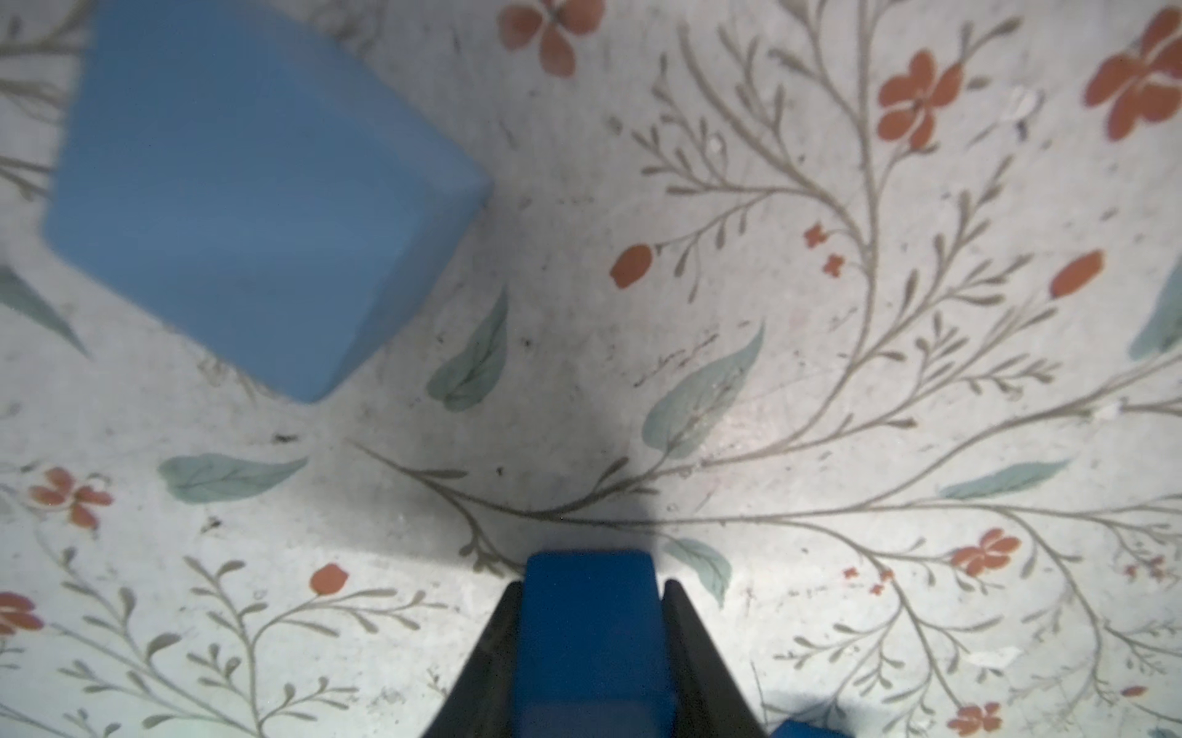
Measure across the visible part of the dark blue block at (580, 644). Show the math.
True size ≈ 2.8 cm
Edge pixels: (519, 644), (665, 644)
Size in pixels = 665 - 519 = 146 px
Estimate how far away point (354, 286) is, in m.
0.05
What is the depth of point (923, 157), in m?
0.07
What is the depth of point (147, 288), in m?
0.05
